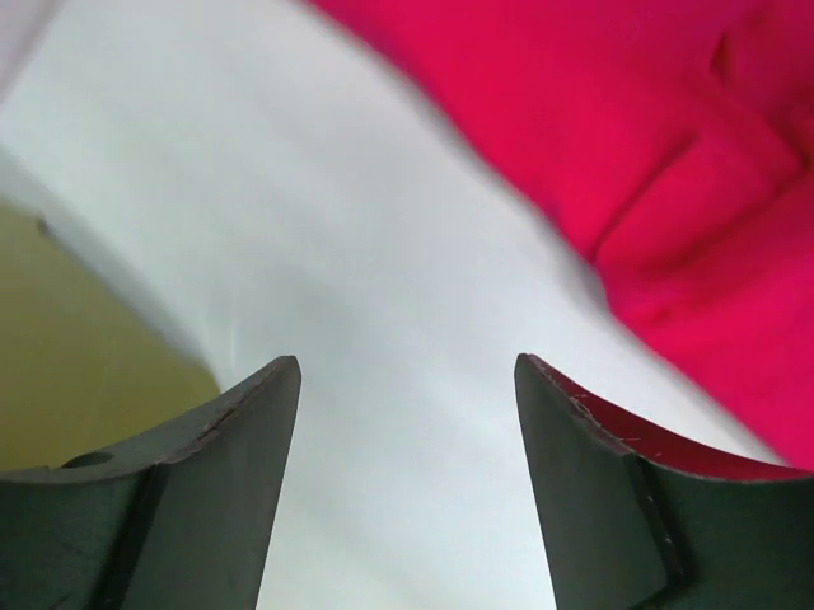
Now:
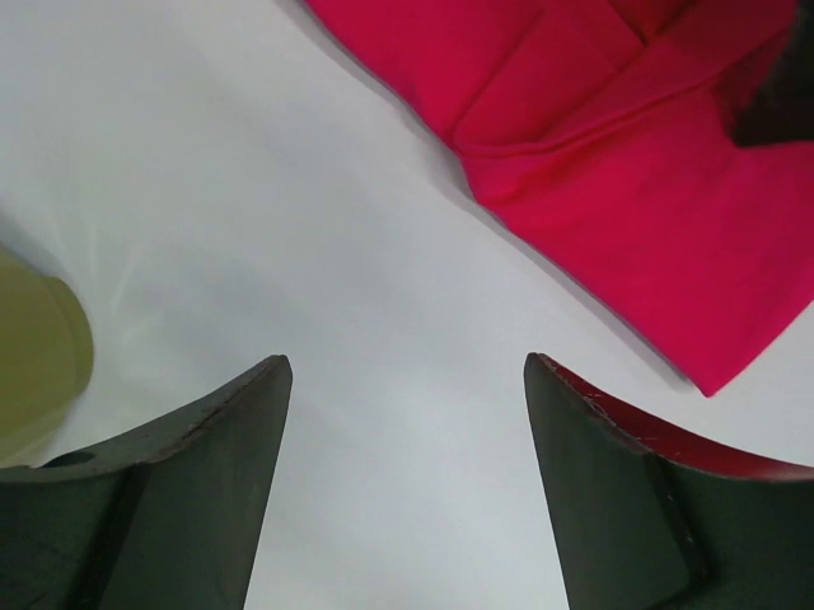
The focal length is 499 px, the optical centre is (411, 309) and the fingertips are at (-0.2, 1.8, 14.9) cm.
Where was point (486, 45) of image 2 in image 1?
[631, 166]
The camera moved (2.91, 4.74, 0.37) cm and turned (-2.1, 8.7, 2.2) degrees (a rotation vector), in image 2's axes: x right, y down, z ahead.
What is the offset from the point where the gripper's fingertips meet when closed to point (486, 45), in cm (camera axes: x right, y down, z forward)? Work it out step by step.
Same point in image 1: (631, 166)
Lens distortion: small
With the camera's turn undone = (631, 166) rotated by (2.1, -8.7, -2.2) degrees = (542, 147)
Disparity in y = 147 - 45 = 102 px
Pixels from centre = 147 - 309 = -162 px
Depth = (focal length * move down - pixels from centre * move ahead) / disparity = (499 * 4.74 - (-162) * 0.37) / 102 = (2365.26 - (-59.94)) / 102 = 2425.2 / 102 = 23.8 cm
Right of the camera = (x - centre x) * depth / focal length = (486 - 411) * 23.8 / 499 = 3.6 cm
Down from the camera = (y - centre y) * depth / focal length = (45 - 309) * 23.8 / 499 = -12.6 cm
Offset = (right, down, depth) - fingertips = (3.6, -12.6, 23.8) - (-0.2, 1.8, 14.9) = (3.8, -14.4, 8.9) cm
If I closed now, would that point be between the fingertips? no
